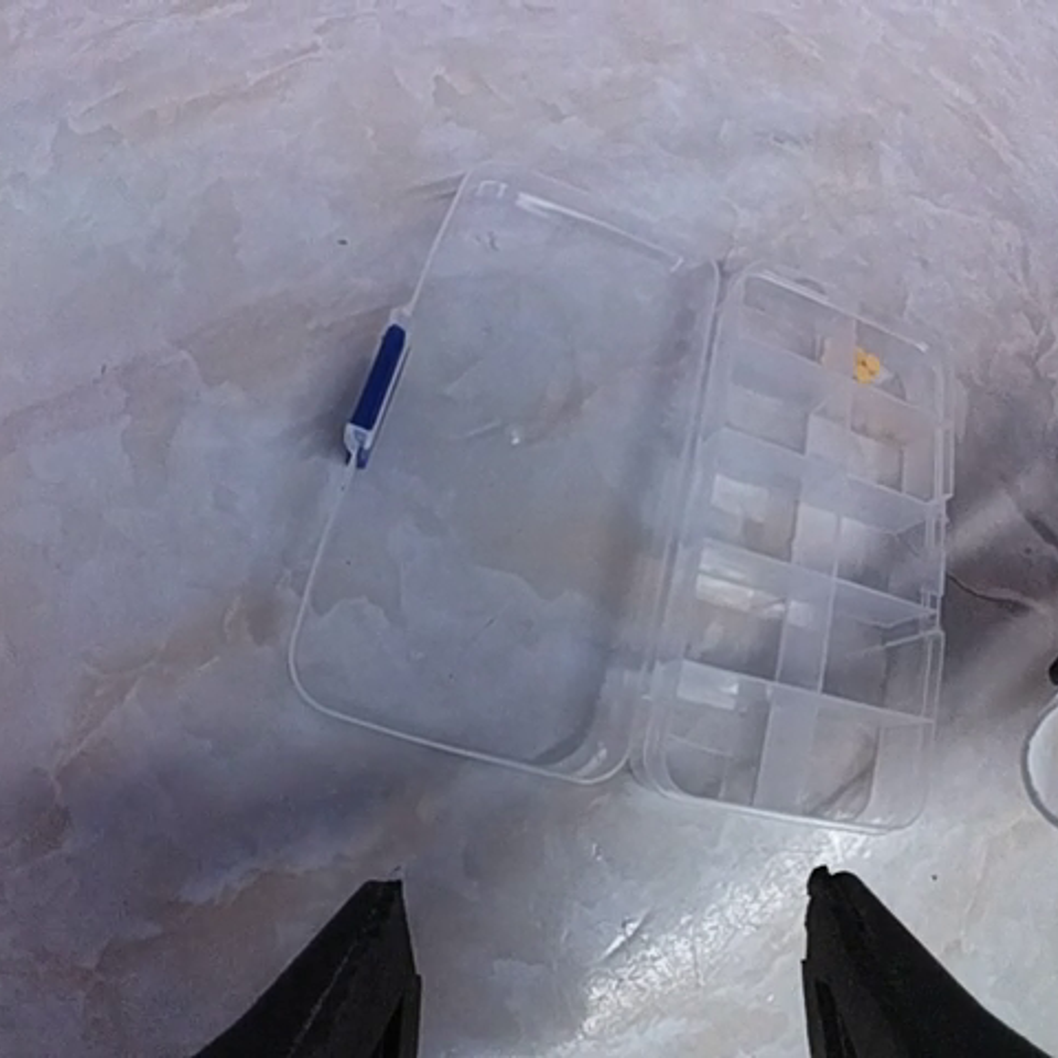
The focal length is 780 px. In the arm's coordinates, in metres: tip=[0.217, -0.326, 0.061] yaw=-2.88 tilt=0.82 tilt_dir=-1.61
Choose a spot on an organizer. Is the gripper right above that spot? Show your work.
Organizer: at (638, 534)
Going straight down, the gripper lands at: (524, 870)
Error right in the image ≈ 0.025 m
Error up in the image ≈ 0.071 m
Image right, in the arm's axes = (cos(yaw), sin(yaw)) = (cos(-2.88), sin(-2.88)) = (-0.966, -0.259)
Image up, in the arm's axes = (-sin(yaw), cos(yaw)) = (0.259, -0.966)
Move = error right × image right + error up × image up = 0.025 × (-0.966, -0.259) + 0.071 × (0.259, -0.966) = (-0.006, -0.075) m
Goal = tip + move = (0.217, -0.326) + (-0.006, -0.075) = (0.211, -0.401) m
Length of the move = √((-0.006)² + (-0.075)²) = 0.075 m
Lined up (within 0.02 m)? 0.075 ≥ 0.02, so no
